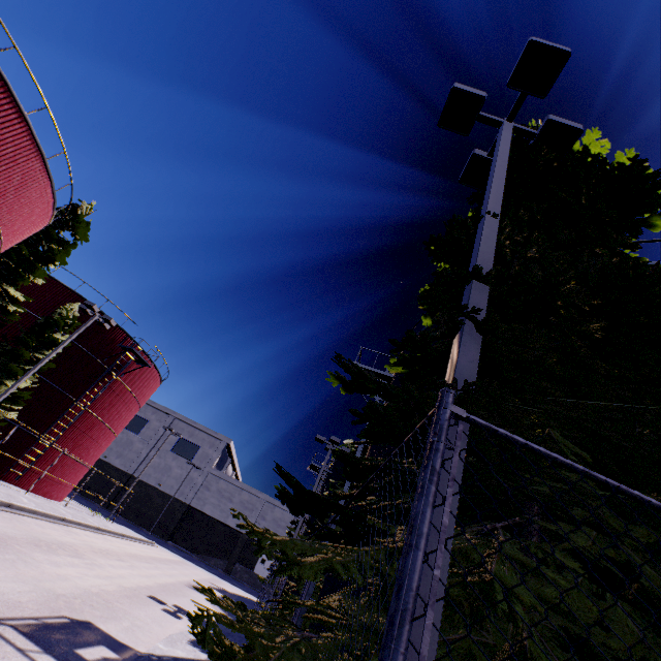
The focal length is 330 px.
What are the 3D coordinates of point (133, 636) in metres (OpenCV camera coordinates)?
(-4.83, 7.52, 8.12)

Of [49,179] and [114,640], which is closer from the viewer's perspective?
[114,640]

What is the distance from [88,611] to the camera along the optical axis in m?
8.15

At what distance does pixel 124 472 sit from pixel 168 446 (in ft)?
22.2

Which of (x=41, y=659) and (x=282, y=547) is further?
(x=41, y=659)

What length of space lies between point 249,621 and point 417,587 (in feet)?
6.75

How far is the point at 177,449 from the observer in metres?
53.8

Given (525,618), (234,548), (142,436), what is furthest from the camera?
(142,436)

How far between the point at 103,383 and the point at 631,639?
3191cm

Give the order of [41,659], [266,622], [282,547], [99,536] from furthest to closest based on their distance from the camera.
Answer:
[99,536] > [41,659] > [282,547] > [266,622]

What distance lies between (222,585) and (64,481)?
17.1 meters

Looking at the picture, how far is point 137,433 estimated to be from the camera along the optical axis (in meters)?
54.2

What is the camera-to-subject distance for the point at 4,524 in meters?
12.1

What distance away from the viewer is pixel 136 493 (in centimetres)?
4925

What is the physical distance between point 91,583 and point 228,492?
4488 centimetres

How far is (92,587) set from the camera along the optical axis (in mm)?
10227

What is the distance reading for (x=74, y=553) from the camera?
13.4 meters

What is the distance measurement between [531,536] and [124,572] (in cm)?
1774

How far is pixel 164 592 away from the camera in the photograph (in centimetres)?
1492

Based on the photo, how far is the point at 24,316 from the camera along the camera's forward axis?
2359 cm

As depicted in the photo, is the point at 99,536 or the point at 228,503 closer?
the point at 99,536

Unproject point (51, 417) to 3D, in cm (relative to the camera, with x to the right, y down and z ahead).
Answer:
(-2005, 626, 2372)

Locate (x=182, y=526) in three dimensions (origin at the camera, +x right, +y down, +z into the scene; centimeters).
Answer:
(-2291, 3026, 5109)
